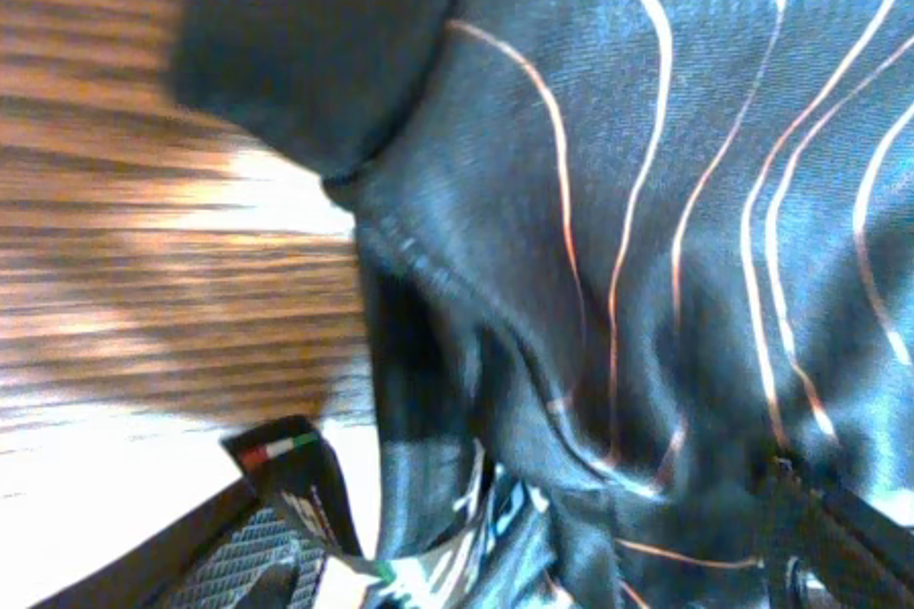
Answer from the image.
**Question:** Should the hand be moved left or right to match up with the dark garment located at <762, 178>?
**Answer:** right

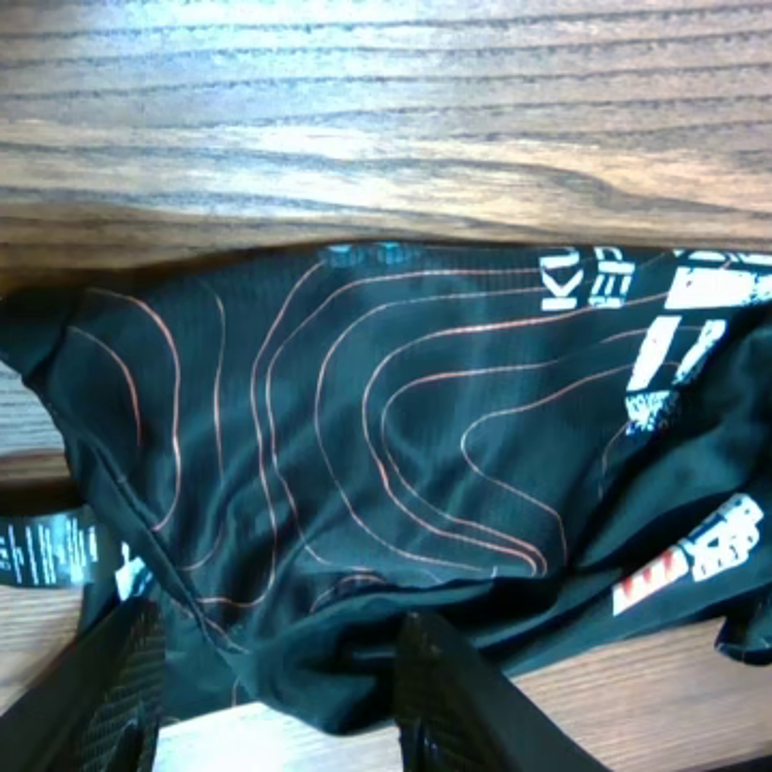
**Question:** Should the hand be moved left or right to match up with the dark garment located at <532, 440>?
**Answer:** right

